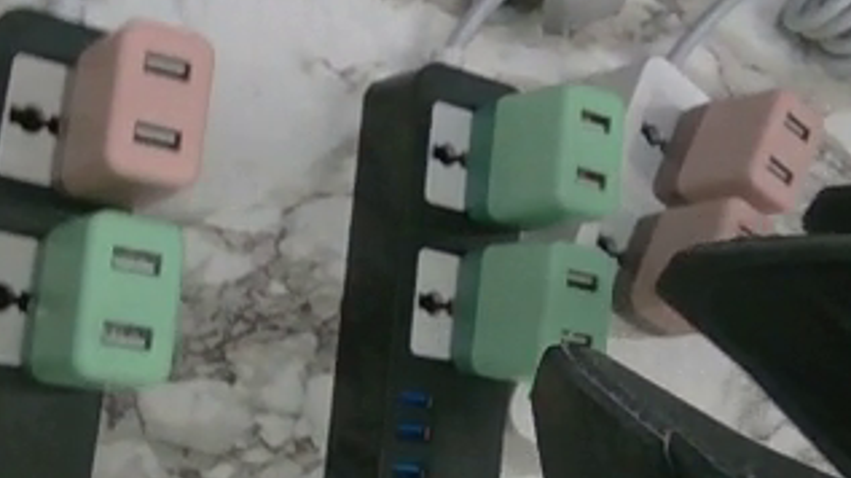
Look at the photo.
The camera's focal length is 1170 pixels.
gripper opening for the green socket block near (543, 146): 4.8 centimetres
dist the green socket block near (543, 146) to the black power strip near (417, 431): 9.7 centimetres
the black power strip near (417, 431) camera range: 36.8 centimetres
the green socket block near (543, 146) z-depth: 35.4 centimetres
